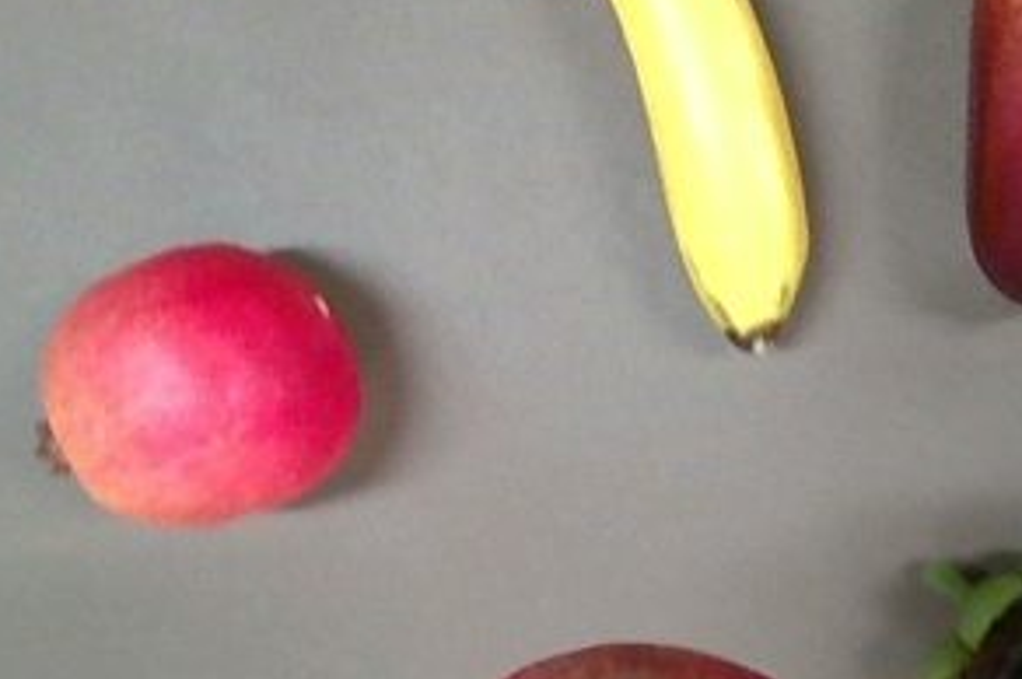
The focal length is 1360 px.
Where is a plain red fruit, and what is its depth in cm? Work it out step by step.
Pixel: (197, 369)
Edge pixels: (46, 430), (348, 341)
Apparent span = sqrt((348 - 46)^2 + (430 - 341)^2) = 315 px
Actual span ≈ 7.8 cm
Distance = focal length * actual span / apparent span = 1360 * 7.8 / 315 = 33.7 cm
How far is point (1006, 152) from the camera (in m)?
0.33
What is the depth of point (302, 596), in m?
0.41
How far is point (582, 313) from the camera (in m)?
0.39
